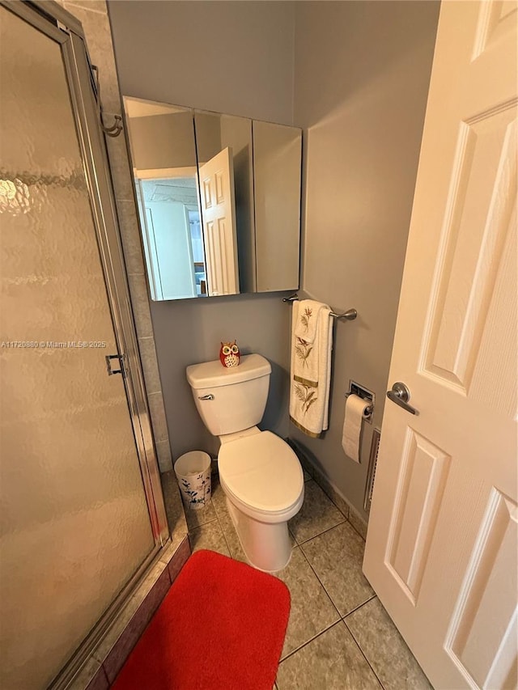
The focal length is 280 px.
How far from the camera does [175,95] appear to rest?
3.84ft

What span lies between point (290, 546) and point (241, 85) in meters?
2.11

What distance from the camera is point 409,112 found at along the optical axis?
2.76 feet

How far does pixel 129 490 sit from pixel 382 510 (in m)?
0.94

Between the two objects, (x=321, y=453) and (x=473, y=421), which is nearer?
(x=473, y=421)

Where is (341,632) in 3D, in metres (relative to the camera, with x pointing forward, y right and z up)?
(1.07, 0.31, -1.08)

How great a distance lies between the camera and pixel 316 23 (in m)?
1.13

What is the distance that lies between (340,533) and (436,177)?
5.04 feet

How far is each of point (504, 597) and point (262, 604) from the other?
0.89 metres

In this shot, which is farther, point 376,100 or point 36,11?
point 376,100

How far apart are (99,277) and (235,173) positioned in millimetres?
768

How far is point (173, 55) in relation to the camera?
3.69ft

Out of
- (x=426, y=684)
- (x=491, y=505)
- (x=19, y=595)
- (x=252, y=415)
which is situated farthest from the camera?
(x=252, y=415)

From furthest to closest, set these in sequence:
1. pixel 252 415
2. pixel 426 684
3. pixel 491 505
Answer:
pixel 252 415, pixel 426 684, pixel 491 505

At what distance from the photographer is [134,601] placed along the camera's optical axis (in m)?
1.05

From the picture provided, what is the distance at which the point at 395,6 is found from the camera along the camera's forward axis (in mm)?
829

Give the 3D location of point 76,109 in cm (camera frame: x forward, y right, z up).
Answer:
(81, -52, 67)

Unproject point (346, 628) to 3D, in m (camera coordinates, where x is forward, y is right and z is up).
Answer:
(1.08, 0.33, -1.07)

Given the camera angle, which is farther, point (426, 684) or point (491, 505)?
point (426, 684)

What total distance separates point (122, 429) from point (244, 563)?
85cm

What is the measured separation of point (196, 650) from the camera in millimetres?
1021

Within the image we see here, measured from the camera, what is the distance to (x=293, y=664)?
99cm

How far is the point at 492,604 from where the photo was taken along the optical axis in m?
0.66
